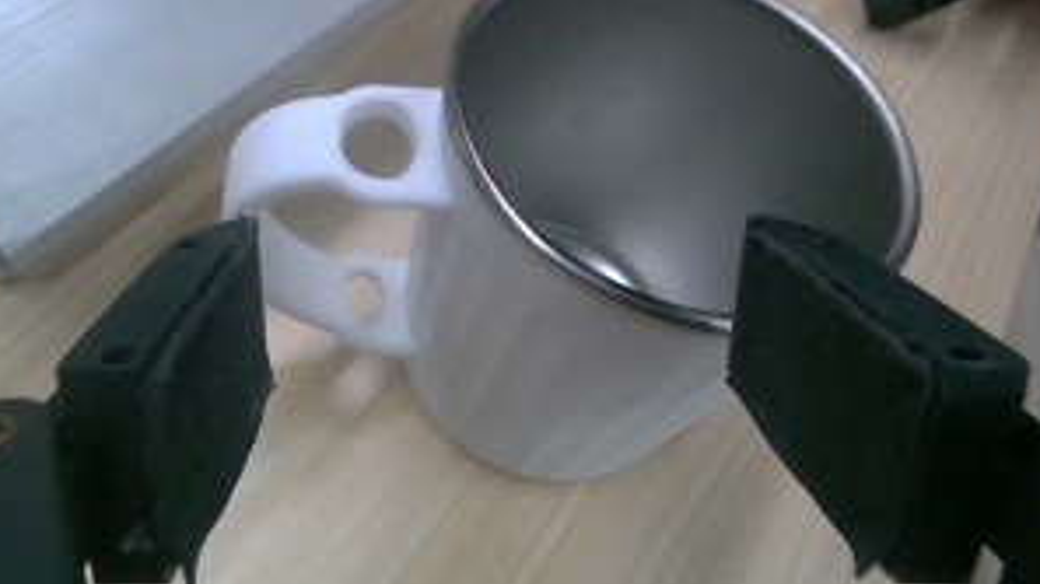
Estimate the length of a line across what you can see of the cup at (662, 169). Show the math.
Physical size ≈ 12.6 cm
Endpoints: (347, 342), (854, 64)
Size in pixels = sqrt((854 - 347)^2 + (342 - 64)^2) = 578 px
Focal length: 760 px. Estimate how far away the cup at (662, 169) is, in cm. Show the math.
Depth = focal length * physical size / size in pixels = 760 * 12.6 / 578 = 16.6 cm
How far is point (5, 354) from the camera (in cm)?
19.3
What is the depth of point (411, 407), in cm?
20.2
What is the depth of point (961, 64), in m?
0.322
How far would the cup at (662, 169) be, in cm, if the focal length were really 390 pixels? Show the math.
Depth = focal length * physical size / size in pixels = 390 * 12.6 / 578 = 8.5 cm
